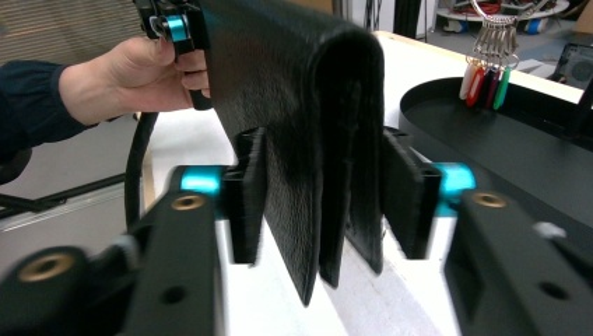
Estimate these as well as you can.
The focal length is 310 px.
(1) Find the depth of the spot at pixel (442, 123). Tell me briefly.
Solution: Close to 14 in.
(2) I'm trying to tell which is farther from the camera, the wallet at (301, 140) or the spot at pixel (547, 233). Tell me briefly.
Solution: It would be the wallet at (301, 140).
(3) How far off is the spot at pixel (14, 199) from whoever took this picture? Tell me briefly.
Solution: 53 in.
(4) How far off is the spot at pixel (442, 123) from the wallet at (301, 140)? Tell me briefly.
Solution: They're about 13 in apart.
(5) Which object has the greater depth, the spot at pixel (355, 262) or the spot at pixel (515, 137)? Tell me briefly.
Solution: I think the spot at pixel (515, 137).
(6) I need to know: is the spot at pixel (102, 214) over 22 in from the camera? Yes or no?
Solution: Yes.
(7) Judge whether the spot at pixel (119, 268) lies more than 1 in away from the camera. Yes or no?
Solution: Yes.
